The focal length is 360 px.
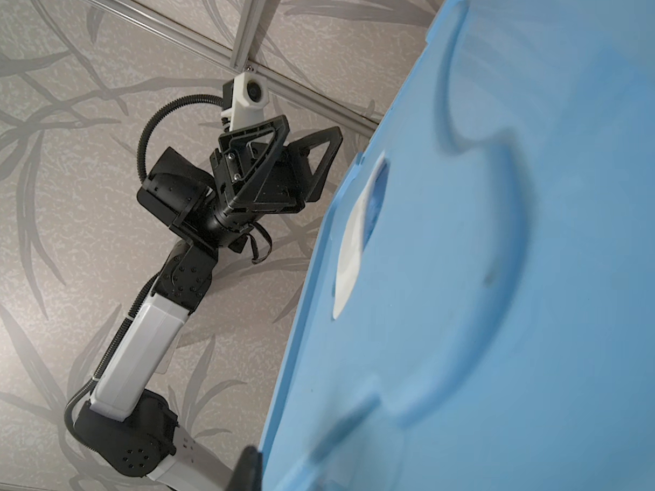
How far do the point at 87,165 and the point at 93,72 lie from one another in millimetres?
182

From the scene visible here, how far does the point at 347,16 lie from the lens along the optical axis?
57.9 centimetres

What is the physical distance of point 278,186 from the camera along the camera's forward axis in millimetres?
380

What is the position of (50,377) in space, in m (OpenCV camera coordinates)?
(-0.630, 0.281, 0.757)

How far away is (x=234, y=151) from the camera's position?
13.42 inches

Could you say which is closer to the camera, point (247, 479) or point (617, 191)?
point (617, 191)

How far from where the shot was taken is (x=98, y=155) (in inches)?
29.56

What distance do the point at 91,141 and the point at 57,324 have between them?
1.277 ft

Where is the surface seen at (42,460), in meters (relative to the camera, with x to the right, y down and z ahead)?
(-0.662, 0.468, 0.767)

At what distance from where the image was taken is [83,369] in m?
0.779

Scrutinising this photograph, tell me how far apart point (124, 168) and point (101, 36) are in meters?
0.258

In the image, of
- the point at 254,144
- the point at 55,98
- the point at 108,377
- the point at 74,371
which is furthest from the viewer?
the point at 74,371

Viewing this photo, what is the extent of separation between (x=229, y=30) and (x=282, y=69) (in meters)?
0.134

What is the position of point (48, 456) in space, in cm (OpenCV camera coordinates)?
(-65.1, 46.1, 77.0)

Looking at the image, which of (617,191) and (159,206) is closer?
(617,191)

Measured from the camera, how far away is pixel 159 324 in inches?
16.60

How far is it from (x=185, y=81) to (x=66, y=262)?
46.3 centimetres

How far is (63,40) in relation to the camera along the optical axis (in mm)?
704

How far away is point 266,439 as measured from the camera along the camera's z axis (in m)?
0.137

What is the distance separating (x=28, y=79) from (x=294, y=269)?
68.9 cm

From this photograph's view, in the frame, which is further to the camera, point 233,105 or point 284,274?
point 284,274

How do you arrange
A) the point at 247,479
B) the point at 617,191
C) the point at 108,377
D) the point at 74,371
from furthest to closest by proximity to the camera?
the point at 74,371 > the point at 108,377 > the point at 247,479 > the point at 617,191

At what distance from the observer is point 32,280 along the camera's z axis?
2.385 feet
